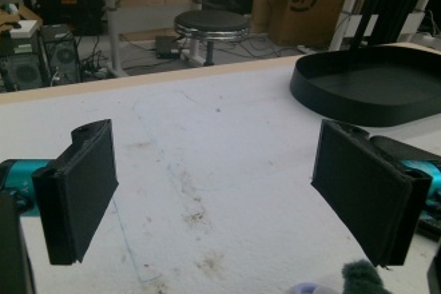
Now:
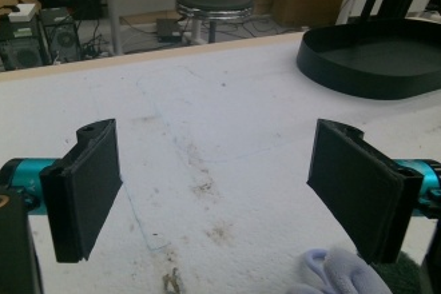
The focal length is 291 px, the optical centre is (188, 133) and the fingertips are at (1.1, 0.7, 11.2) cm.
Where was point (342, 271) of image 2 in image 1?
out of view
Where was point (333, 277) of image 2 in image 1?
out of view
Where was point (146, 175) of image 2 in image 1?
[139, 203]
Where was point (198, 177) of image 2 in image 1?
[190, 205]
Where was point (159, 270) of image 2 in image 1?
out of view
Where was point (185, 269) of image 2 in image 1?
out of view
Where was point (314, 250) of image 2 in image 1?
[304, 284]
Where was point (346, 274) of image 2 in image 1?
out of view
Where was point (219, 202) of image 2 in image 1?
[211, 232]
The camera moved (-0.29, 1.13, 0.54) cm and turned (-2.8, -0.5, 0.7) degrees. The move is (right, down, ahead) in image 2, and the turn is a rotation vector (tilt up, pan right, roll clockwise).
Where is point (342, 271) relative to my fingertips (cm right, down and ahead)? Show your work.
In image 1: out of view, so can't triangulate
Estimated depth ≈ 12.1 cm
Right of the camera = (x - centre x) * depth / focal length = (342 - 188) * 12.1 / 291 = 6.4 cm
Down from the camera = (y - centre y) * depth / focal length = (271 - 133) * 12.1 / 291 = 5.7 cm
Offset = (right, down, depth) - fingertips = (6.4, 5.7, 12.1) - (1.1, 0.7, 11.2) = (5.3, 5.0, 0.9) cm
Between the fingers? no
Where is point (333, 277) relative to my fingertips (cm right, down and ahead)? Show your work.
In image 1: out of view, so can't triangulate
Estimated depth ≈ 12.2 cm
Right of the camera = (x - centre x) * depth / focal length = (333 - 188) * 12.2 / 291 = 6.1 cm
Down from the camera = (y - centre y) * depth / focal length = (277 - 133) * 12.2 / 291 = 6.0 cm
Offset = (right, down, depth) - fingertips = (6.1, 6.0, 12.2) - (1.1, 0.7, 11.2) = (5.0, 5.3, 1.0) cm
Between the fingers? no
